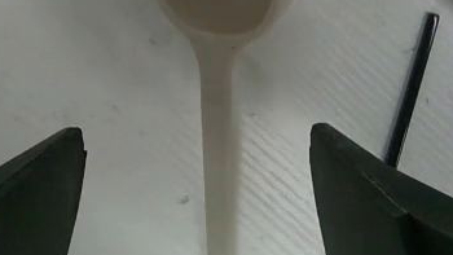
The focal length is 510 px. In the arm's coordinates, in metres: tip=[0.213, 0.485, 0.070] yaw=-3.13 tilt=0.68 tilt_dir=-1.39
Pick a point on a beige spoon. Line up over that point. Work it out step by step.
Beige spoon: at (219, 80)
Where the gripper would land: (213, 101)
Gap right in the image ~ 0.002 m
Gap up in the image ~ 0.008 m
Image right, in the arm's axes = (cos(yaw), sin(yaw)) = (cos(-3.13), sin(-3.13)) = (-1.000, -0.012)
Image up, in the arm's axes = (-sin(yaw), cos(yaw)) = (0.012, -1.000)
Move = gap right * image right + gap up * image up = 0.002 * (-1.000, -0.012) + 0.008 * (0.012, -1.000) = (-0.002, -0.008) m
Goal = tip + move = (0.213, 0.485) + (-0.002, -0.008) = (0.211, 0.477) m
Distance to move = sqrt((-0.002)**2 + (-0.008)**2) = 0.008 m
Already lined up (within 0.02 m)? 0.008 < 0.02, so yes
